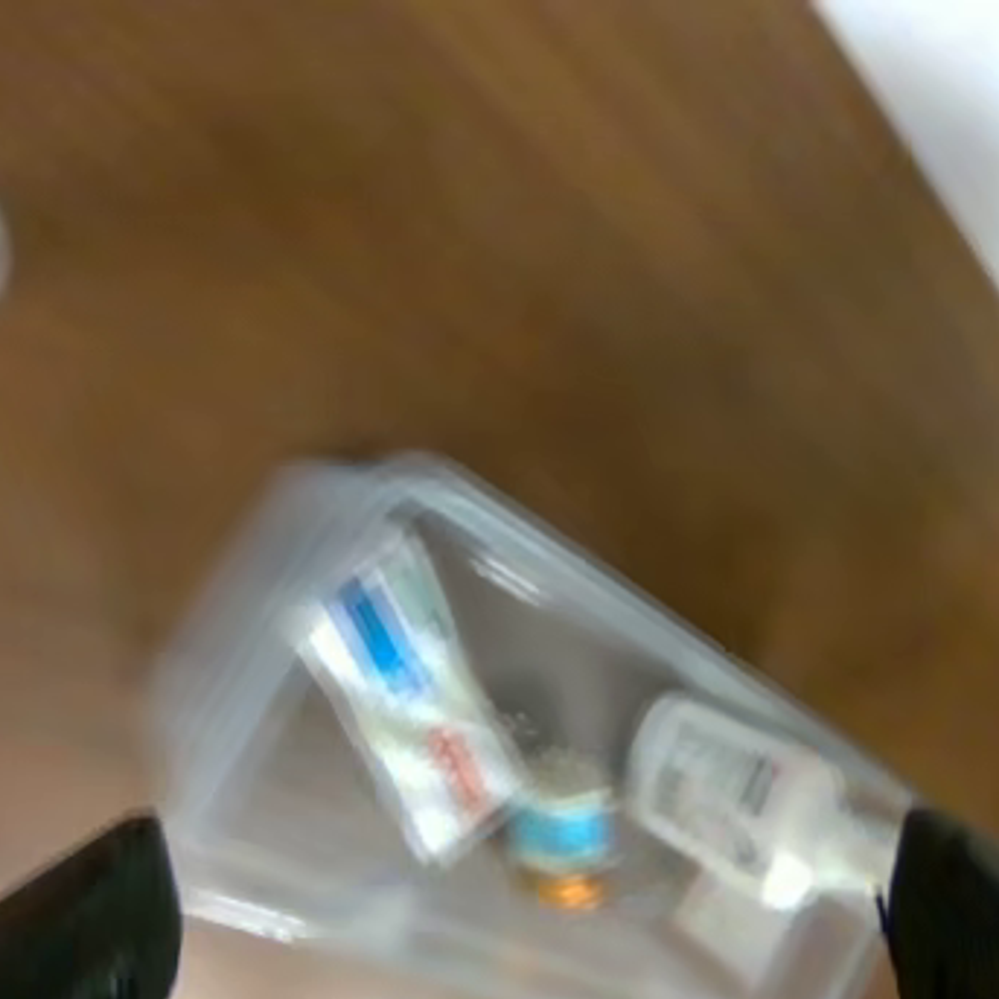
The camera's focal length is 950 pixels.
Q: With a reach of 100 mm from the fingertips, would the gripper be unable to touch the white bottle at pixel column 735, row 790 without moving the arm?
A: yes
Q: is the container at pixel column 685, row 965 on the right or left of the robot hand in this shot?
A: right
Q: For reaching the container at pixel column 685, row 965, does the white bottle go up or down in the picture?
A: down
Q: Advancing 440 mm: do the gripper fingertips stop short of the container at pixel column 685, row 965?
A: no
